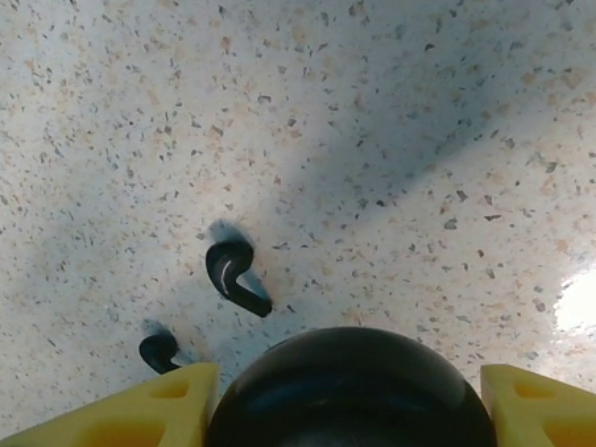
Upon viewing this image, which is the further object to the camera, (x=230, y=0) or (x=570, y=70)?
(x=230, y=0)

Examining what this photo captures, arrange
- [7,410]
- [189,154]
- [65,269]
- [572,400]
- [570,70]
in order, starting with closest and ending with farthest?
[572,400]
[570,70]
[189,154]
[65,269]
[7,410]

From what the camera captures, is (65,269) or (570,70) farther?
(65,269)

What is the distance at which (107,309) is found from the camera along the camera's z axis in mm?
247

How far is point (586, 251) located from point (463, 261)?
3.3cm

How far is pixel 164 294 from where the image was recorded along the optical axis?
0.726 ft

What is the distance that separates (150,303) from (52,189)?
0.206 feet

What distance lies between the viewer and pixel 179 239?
0.20m

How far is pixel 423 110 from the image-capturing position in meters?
0.13

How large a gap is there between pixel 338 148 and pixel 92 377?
0.21 metres

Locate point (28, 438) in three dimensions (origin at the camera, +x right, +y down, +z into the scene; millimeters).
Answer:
(-35, 28, 71)

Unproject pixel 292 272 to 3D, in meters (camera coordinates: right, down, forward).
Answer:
(-0.002, 0.017, 0.181)

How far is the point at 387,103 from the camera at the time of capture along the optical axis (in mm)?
135

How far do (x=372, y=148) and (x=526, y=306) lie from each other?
6.3 cm

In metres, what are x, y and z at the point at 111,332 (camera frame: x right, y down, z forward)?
(-0.088, 0.052, 0.255)

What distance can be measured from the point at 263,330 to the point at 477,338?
0.08 m

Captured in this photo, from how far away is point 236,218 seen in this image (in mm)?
181

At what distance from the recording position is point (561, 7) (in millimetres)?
105

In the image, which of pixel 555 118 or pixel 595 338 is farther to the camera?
pixel 595 338

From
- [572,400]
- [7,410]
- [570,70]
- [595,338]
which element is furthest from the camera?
[7,410]

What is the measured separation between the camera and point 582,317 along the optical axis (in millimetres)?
137

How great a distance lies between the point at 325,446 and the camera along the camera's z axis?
0.07 meters

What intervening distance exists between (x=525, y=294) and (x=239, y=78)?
0.10 meters
